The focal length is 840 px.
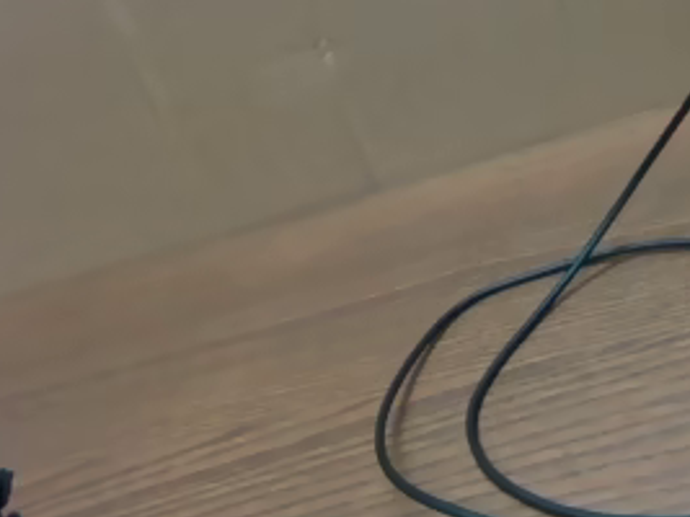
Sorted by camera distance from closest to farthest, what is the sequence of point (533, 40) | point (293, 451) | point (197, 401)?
point (293, 451) < point (197, 401) < point (533, 40)

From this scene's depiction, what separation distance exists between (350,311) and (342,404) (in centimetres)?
8.7

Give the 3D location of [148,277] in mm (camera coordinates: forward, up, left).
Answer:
(696, -14, 155)

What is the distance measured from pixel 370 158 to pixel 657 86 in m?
0.222

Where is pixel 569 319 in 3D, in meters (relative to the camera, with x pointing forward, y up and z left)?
(0.422, -0.031, -0.115)

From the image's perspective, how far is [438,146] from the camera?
2.081 feet

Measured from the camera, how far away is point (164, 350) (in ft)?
1.897

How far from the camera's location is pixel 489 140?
623 mm

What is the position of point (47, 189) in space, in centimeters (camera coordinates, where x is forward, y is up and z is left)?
(73.0, 5.9, 24.7)

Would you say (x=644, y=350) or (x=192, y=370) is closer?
(x=644, y=350)

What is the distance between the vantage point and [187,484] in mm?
442

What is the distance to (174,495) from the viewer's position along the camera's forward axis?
441mm

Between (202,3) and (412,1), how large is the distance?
15.6 centimetres

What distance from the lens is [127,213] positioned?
2.379ft

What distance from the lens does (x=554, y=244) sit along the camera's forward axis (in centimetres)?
48.7

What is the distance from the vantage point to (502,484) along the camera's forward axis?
34.5 cm

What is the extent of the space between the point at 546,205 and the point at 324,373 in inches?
6.97

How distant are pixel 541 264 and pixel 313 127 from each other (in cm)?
24.5

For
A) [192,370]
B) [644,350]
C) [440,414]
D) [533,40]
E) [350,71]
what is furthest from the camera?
[350,71]

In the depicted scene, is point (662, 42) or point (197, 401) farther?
point (662, 42)

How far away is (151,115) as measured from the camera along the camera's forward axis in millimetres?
673

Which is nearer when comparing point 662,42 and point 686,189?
point 686,189

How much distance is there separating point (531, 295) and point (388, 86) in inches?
9.21
